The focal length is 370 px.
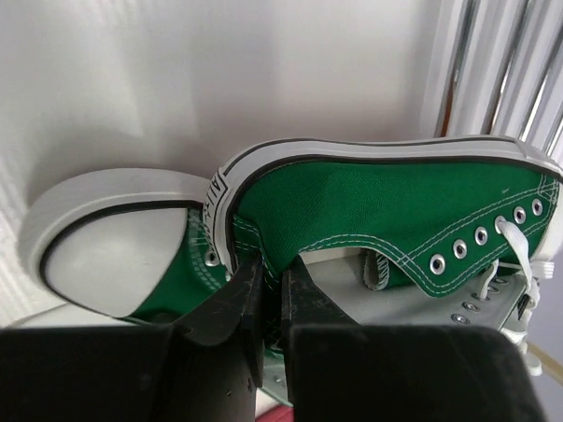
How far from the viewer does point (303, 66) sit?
0.212 m

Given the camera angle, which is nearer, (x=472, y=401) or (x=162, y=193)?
(x=472, y=401)

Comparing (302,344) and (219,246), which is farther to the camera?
(219,246)

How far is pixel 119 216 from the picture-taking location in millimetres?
159

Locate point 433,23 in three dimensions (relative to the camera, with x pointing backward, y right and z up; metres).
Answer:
(-0.242, 0.101, 0.124)

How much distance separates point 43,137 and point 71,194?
0.108ft

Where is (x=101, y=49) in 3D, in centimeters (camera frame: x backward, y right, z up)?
(-16.1, -7.8, 7.0)

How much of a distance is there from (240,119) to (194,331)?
157mm

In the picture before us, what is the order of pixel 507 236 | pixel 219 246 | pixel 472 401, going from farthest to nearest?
pixel 507 236
pixel 219 246
pixel 472 401

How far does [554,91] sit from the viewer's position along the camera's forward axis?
0.359m

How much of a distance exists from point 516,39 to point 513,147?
15.0 cm

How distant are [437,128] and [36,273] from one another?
0.944 ft

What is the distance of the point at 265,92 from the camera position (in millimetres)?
208

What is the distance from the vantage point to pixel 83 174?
0.598ft

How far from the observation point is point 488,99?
31.2 centimetres

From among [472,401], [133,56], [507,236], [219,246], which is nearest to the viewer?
[472,401]

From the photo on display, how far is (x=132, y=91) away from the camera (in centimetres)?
17.5

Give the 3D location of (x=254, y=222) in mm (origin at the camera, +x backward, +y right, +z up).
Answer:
(-137, -10, -4)

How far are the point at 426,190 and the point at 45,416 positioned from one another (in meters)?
0.166

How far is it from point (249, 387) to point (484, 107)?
326 mm

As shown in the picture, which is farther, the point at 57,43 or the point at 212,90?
the point at 212,90

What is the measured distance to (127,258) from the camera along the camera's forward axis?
0.165 meters

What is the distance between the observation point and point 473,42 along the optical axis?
0.880ft
